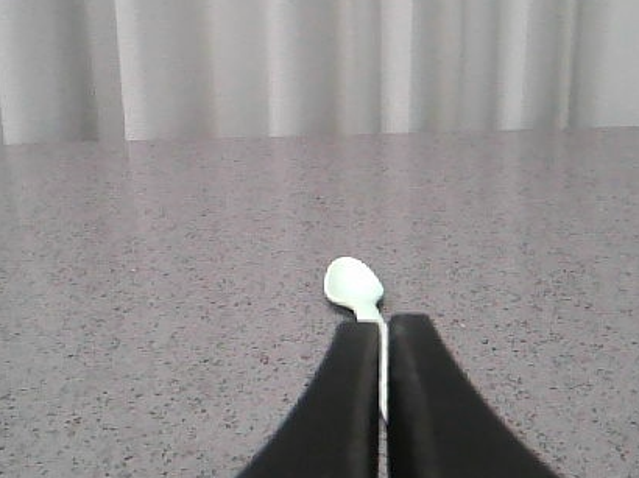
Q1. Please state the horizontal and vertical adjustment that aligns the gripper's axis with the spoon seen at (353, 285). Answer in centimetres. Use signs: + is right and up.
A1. (-1.1, -14.3)

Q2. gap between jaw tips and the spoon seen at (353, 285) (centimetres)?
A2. 30.8

